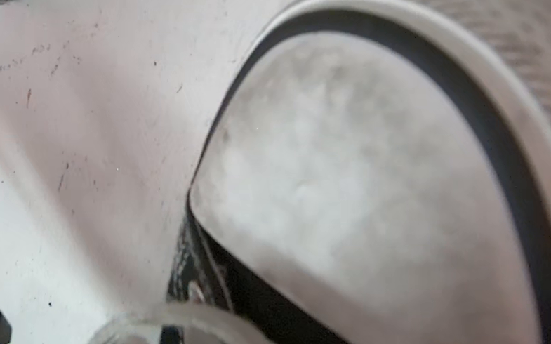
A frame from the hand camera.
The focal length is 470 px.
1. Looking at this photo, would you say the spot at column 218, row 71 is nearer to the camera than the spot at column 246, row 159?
No
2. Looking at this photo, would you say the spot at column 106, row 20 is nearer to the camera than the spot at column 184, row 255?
No
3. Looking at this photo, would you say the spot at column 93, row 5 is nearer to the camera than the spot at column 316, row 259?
No
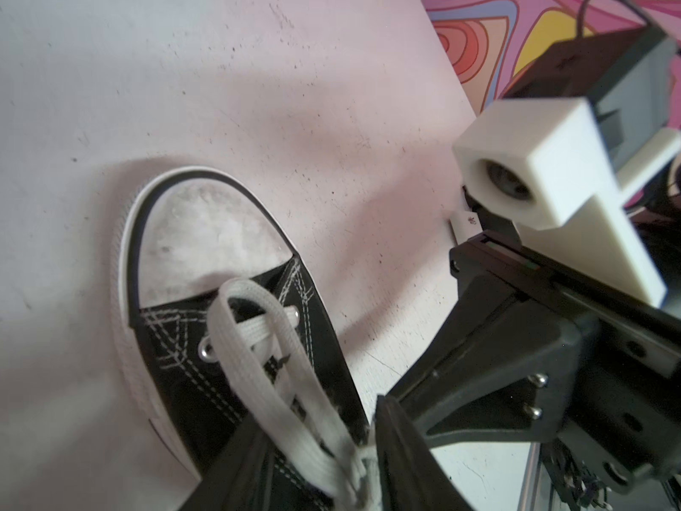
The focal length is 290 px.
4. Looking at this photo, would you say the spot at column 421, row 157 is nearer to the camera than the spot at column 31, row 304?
No
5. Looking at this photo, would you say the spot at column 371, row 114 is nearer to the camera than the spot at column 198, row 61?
No
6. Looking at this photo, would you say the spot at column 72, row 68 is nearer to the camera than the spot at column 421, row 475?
No
